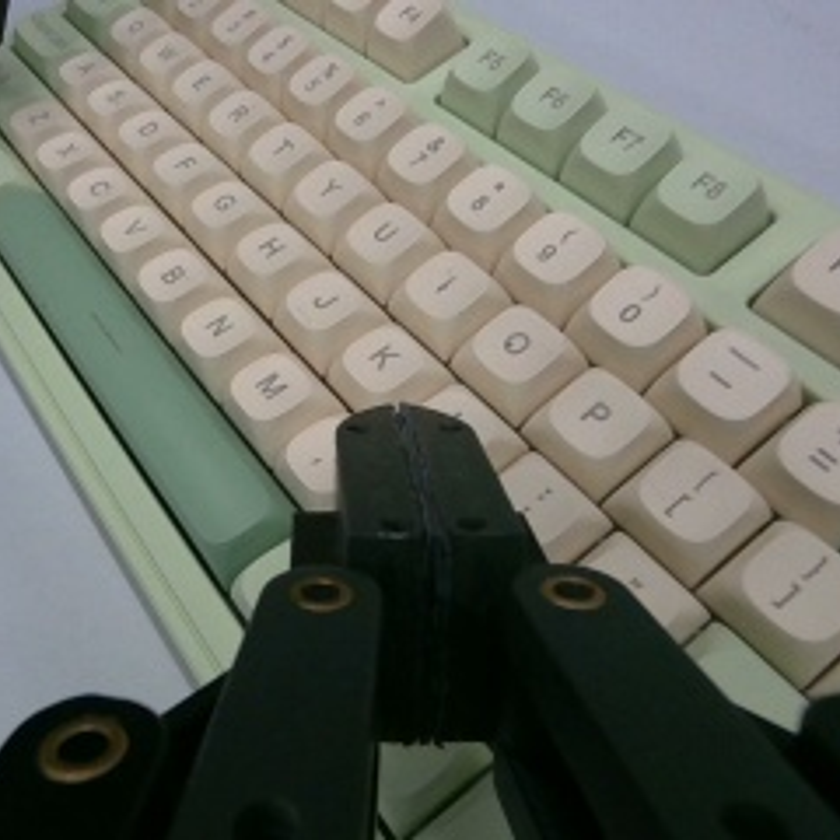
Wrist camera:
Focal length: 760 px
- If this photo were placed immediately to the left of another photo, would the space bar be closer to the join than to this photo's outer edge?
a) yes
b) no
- b
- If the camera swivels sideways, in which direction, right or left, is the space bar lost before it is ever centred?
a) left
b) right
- b
